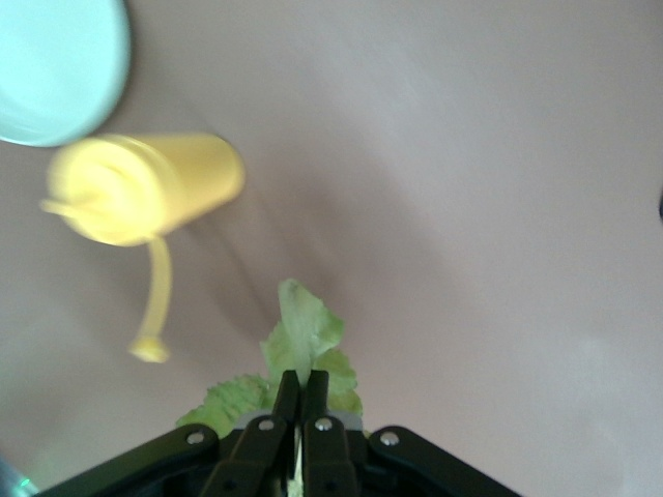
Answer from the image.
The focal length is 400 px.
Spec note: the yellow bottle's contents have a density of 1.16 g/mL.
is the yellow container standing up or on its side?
It appears to be lying on its side.
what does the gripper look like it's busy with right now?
Picking up or moving a leafy green
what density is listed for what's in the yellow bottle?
1.16 g/mL
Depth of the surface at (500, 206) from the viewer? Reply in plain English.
Around 37.7 cm.
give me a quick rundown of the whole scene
A black two-finger gripper at the bottom of the view is holding a green, ruffled leaf over a plain greyish surface. A yellow bottle with a strap hanging from its cap end lies to the upper left. Part of a pale turquoise round dish shows in the top left corner.
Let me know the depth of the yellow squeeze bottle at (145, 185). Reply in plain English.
It's roughly 22.8 cm from the lens.
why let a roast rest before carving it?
Resting lets the juices settle so less runs out when you cut it.
